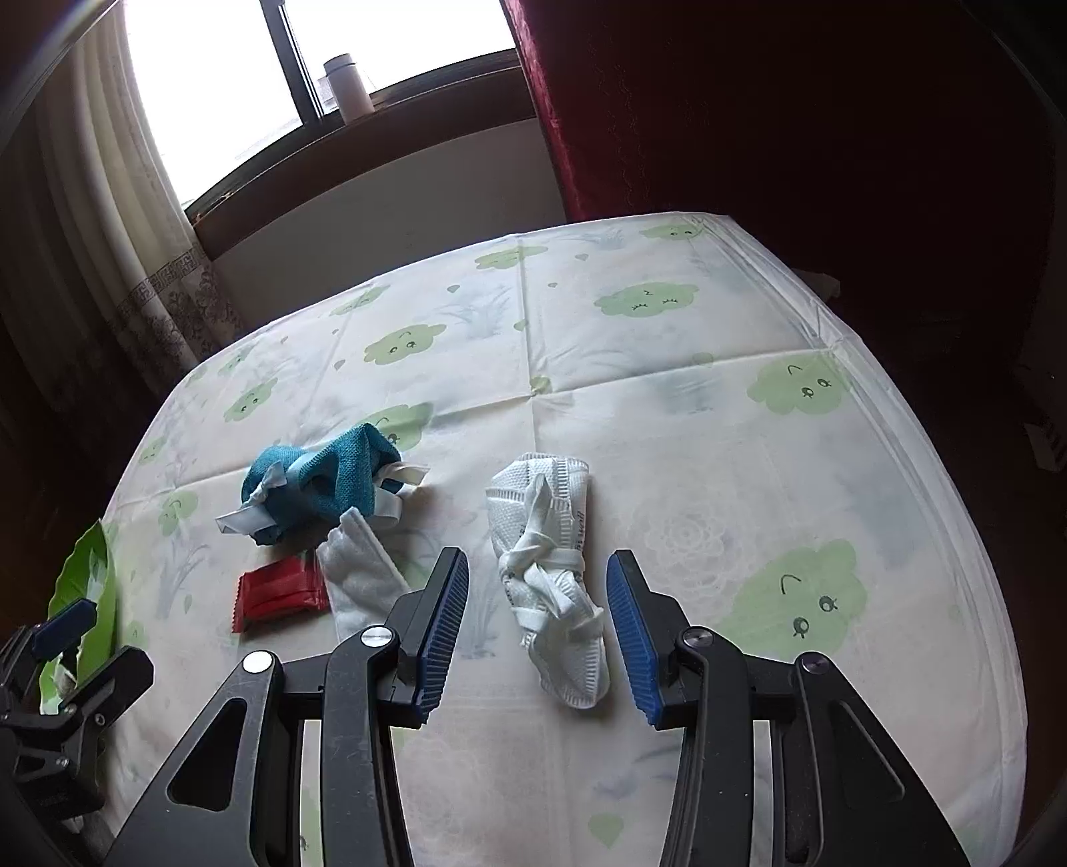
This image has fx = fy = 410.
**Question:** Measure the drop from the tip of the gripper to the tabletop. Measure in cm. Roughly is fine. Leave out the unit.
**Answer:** 3

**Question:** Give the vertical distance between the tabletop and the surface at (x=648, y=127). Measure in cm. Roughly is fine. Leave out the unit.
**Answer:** 8

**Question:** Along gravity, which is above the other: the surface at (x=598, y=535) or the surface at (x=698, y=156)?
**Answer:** surface at (x=698, y=156)

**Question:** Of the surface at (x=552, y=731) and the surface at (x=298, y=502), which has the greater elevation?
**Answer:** surface at (x=298, y=502)

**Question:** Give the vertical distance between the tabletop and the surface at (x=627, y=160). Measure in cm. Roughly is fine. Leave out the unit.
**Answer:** 3

